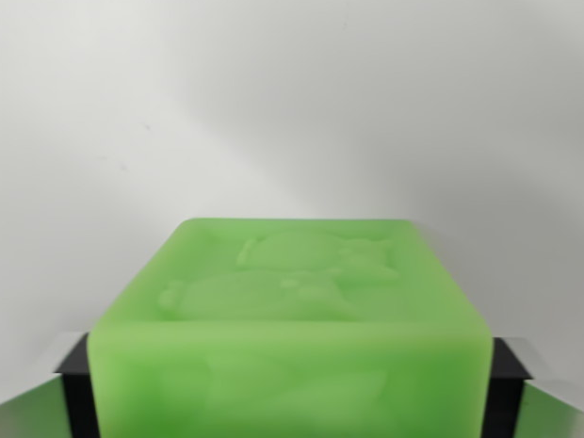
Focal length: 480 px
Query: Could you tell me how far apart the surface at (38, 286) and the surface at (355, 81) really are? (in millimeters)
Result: Somewhere around 90 mm.
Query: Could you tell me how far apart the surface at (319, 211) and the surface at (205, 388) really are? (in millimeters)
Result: Somewhere around 52 mm.
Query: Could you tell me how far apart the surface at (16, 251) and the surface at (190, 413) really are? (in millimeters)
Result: Somewhere around 69 mm.
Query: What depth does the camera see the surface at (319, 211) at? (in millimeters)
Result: Approximately 113 mm.
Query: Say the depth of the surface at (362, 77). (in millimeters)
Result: 104 mm.
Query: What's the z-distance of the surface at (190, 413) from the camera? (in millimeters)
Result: Estimated at 74 mm.
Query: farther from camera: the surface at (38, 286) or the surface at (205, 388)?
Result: The surface at (38, 286).
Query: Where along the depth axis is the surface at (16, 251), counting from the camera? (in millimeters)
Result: It's roughly 117 mm from the lens.
